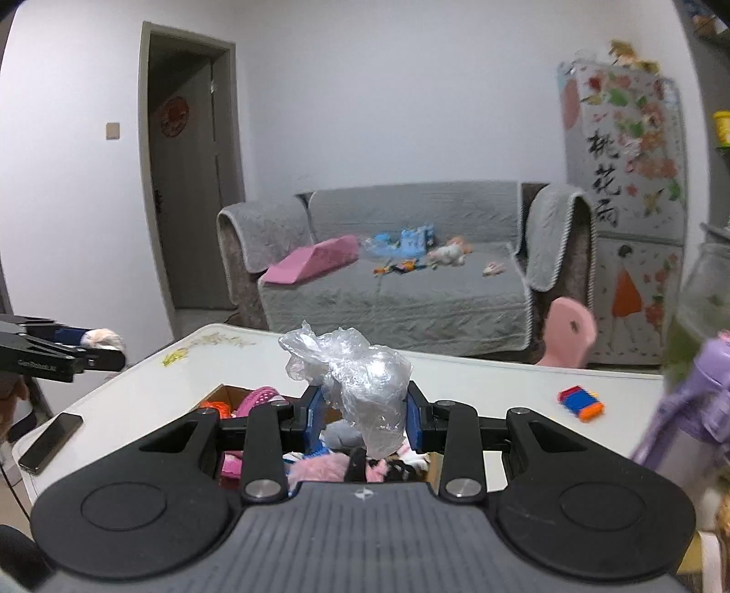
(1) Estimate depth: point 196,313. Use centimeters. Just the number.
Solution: 245.4
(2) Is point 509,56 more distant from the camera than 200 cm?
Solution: no
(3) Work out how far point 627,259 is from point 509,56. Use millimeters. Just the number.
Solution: 1181
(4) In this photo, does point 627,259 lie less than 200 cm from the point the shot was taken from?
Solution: yes
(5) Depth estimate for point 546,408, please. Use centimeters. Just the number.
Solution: 41.8
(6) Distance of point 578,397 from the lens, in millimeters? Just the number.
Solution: 404
